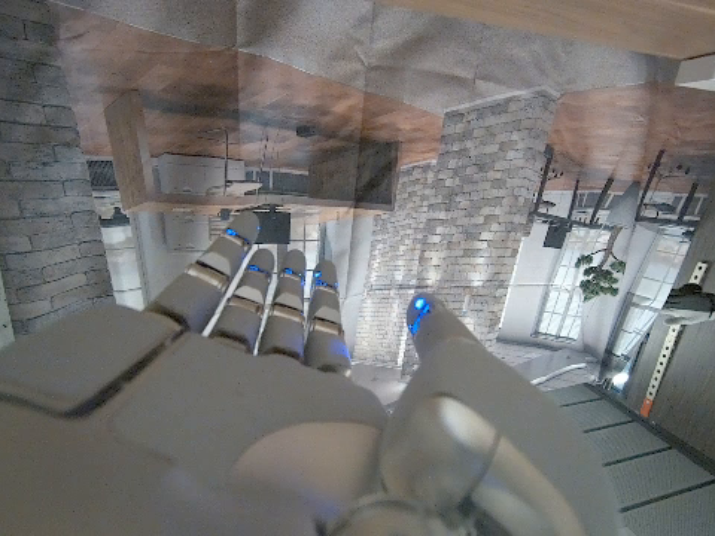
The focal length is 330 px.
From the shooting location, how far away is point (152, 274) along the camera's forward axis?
55.7 centimetres

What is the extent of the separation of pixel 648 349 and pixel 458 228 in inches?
72.57

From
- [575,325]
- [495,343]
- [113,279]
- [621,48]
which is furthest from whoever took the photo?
[575,325]

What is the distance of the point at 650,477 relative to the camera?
1.622 meters

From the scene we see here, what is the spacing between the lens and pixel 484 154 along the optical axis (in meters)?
0.709

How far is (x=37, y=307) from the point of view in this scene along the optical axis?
0.487 meters

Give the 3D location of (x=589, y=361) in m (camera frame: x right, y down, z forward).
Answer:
(0.717, 0.269, 1.048)

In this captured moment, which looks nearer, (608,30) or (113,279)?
(113,279)

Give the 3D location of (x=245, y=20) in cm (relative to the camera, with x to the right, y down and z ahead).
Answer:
(-16.7, -33.8, 48.9)

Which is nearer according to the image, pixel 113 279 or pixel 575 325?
pixel 113 279

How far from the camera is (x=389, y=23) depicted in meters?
0.568

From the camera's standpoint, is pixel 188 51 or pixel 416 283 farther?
pixel 416 283

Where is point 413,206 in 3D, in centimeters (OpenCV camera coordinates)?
(11.3, -11.6, 68.3)

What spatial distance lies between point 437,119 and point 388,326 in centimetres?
41.1

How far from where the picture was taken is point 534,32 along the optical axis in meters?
0.622

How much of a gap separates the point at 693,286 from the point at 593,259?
722 millimetres

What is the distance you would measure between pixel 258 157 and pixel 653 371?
2319 millimetres

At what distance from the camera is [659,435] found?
1859mm

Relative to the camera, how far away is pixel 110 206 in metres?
0.513

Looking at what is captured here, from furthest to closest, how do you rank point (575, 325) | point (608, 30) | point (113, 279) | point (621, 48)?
point (575, 325), point (621, 48), point (608, 30), point (113, 279)

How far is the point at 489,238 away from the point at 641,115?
0.451 metres

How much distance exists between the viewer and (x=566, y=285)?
91.8cm

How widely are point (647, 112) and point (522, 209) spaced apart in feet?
1.206
